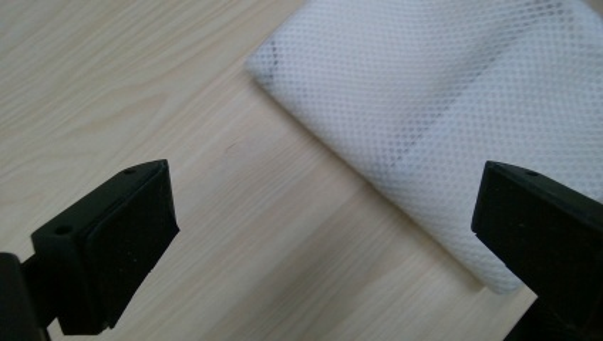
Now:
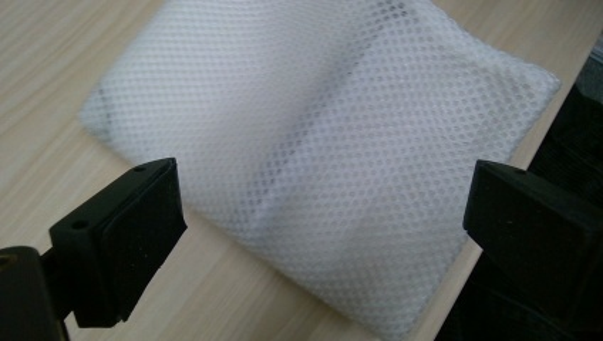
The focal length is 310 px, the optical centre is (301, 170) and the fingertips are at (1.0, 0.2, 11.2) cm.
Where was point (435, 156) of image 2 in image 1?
[568, 138]
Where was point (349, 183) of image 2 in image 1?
[487, 148]
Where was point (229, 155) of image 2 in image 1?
[380, 111]
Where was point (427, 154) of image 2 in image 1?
[561, 134]
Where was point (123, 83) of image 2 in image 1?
[293, 38]
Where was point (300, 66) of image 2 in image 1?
[454, 46]
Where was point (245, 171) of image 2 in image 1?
[394, 125]
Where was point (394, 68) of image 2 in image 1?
[542, 59]
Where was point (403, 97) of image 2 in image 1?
[545, 84]
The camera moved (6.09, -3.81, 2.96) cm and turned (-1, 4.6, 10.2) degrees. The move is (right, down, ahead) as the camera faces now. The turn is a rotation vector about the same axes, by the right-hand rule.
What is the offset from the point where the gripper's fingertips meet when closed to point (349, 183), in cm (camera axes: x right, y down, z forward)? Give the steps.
In image 1: (487, 148)
Lens distortion: small
With the camera's turn undone = (487, 148) rotated by (1, -4.6, -10.2) degrees = (448, 114)
Parallax in x = 448 − 349 = 99 px
Pixels from centre = 448 − 301 = 147 px
Depth = (focal length × move right − pixels from centre × move ahead) / parallax = (310 × 6.09 − 147 × 2.96) / 99 = (1887.9 − 435.12) / 99 = 1452.78 / 99 = 14.7 cm
Right of the camera = (x − centre x) × depth / focal length = (349 − 301) × 14.7 / 310 = 2.3 cm
Down from the camera = (y − centre y) × depth / focal length = (183 − 170) × 14.7 / 310 = 0.6 cm
Offset = (right, down, depth) − fingertips = (2.3, 0.6, 14.7) − (1.0, 0.2, 11.2) = (1.3, 0.4, 3.5) cm
Between the fingers? no
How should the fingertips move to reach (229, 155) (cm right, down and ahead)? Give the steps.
In image 1: (380, 111)
Lens distortion: small
With the camera's turn undone = (380, 111) rotated by (1, -4.6, -10.2) degrees = (342, 96)
Parallax in x = 342 − 229 = 113 px
Pixels from centre = 342 − 301 = 41 px
Depth = (focal length × move right − pixels from centre × move ahead) / parallax = (310 × 6.09 − 41 × 2.96) / 113 = (1887.9 − 121.36) / 113 = 1766.54 / 113 = 15.6 cm
Right of the camera = (x − centre x) × depth / focal length = (229 − 301) × 15.6 / 310 = -3.6 cm
Down from the camera = (y − centre y) × depth / focal length = (155 − 170) × 15.6 / 310 = -0.8 cm
Offset = (right, down, depth) − fingertips = (-3.6, -0.8, 15.6) − (1.0, 0.2, 11.2) = (-4.6, -1.0, 4.4) cm
Between the fingers? no
